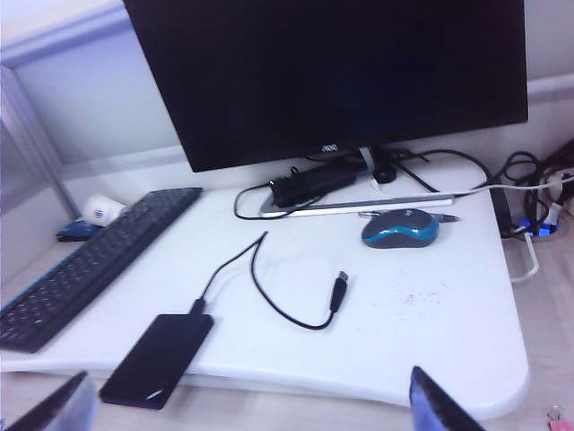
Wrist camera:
**Question:** lateral delta fingertips to the mouse
Use cm. Just the number. Positive means right.
**Answer:** 13.4

**Question:** Is the mouse still farther away than 20cm along the line the tool tip is pointing?
**Answer:** Yes

